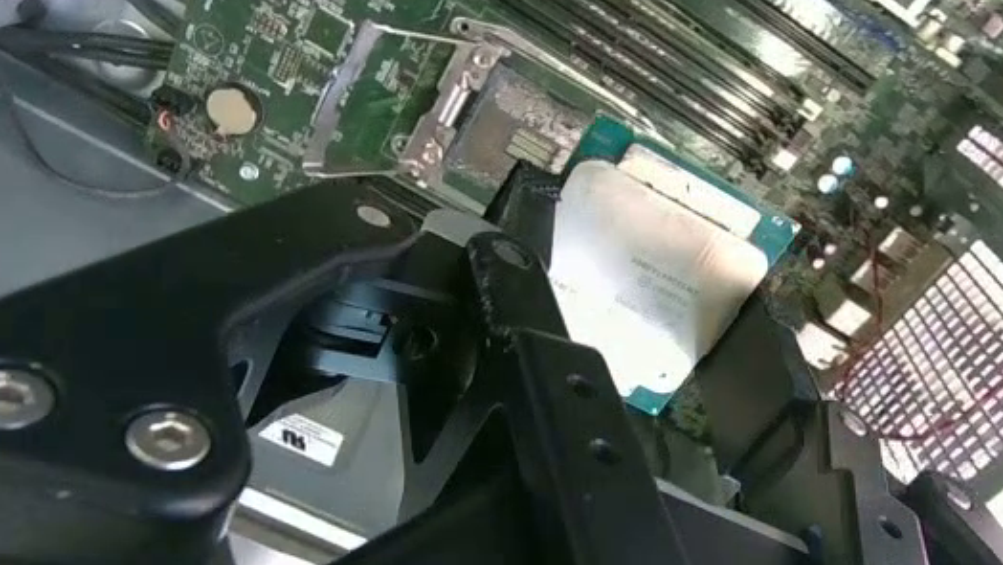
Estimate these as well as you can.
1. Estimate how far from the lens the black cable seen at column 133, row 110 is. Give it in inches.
13.0
